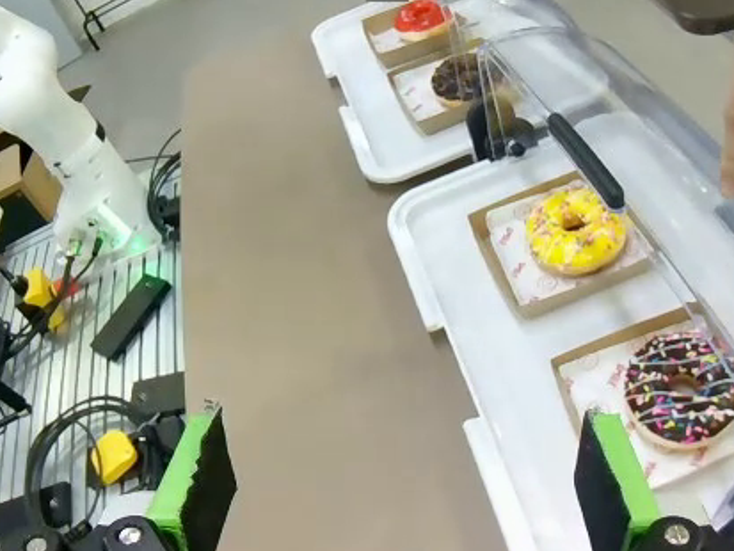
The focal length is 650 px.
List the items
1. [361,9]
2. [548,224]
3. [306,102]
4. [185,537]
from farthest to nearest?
[361,9], [306,102], [548,224], [185,537]

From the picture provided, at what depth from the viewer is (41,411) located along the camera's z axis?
886 millimetres

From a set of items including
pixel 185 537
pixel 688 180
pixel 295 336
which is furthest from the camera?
pixel 295 336

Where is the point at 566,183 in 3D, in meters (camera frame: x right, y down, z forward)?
(0.198, -0.090, 0.616)

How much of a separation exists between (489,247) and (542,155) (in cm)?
12.8

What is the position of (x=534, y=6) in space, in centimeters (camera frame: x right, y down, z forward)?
(17.6, -28.3, 62.4)

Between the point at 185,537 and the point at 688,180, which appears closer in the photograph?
the point at 185,537

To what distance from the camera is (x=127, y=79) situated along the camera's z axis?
329.2cm

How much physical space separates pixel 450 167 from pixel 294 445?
0.36m

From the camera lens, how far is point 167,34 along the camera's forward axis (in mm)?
3529

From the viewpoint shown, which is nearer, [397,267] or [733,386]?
[733,386]

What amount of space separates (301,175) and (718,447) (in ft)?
1.89

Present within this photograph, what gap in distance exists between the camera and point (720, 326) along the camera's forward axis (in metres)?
0.33

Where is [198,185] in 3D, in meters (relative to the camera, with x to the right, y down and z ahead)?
(-0.234, -0.123, 0.865)

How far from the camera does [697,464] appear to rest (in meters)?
0.42

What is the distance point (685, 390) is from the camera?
43.0 cm

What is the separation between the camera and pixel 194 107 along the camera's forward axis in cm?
101.7

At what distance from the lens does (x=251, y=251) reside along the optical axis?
740mm

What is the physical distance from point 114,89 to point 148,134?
0.71 meters

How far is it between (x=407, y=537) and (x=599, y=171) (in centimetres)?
30.6

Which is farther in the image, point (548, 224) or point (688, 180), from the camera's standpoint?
point (548, 224)

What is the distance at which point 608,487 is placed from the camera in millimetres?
121

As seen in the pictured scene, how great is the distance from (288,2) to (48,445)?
292.0 cm
